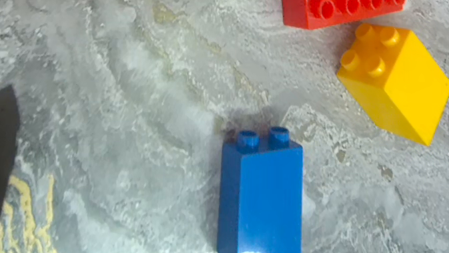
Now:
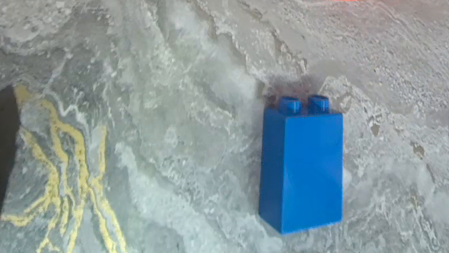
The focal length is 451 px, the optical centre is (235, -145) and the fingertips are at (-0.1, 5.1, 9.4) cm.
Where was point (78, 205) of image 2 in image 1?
out of view
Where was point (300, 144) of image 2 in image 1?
[257, 181]
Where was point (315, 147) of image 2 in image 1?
[273, 183]
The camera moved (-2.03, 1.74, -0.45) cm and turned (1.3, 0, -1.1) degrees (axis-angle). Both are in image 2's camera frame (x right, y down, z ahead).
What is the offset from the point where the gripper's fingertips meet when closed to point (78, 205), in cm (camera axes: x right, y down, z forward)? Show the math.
In image 1: out of view, so can't triangulate
Depth by eye ≈ 15.2 cm
Right of the camera ≈ -5.3 cm
Down from the camera ≈ 11.1 cm
From the fingertips = (right, down, depth) - fingertips = (-5.3, 11.1, 15.2) - (-0.1, 5.1, 9.4) = (-5.2, 6.0, 5.8) cm
Would the fingertips close on that exact spot? no
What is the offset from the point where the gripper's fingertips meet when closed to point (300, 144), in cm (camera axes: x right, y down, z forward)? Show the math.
In image 1: (257, 181)
Lens distortion: small
With the camera's turn undone = (257, 181) rotated by (-1.3, 0, 1.1) degrees = (251, 197)
Shift in y = 197 - 144 = 53 px
Pixels from centre = 197 - (-145) = 342 px
Depth = (focal length * move down - pixels from centre * move ahead) / shift = (451 * 1.74 - 342 * (-0.45)) / 53 = (784.74 - (-153.9)) / 53 = 938.64 / 53 = 17.7 cm
Right of the camera ≈ 2.6 cm
Down from the camera ≈ 10.6 cm
From the fingertips = (right, down, depth) - fingertips = (2.6, 10.6, 17.7) - (-0.1, 5.1, 9.4) = (2.7, 5.5, 8.3) cm
Would the fingertips close on that exact spot? no
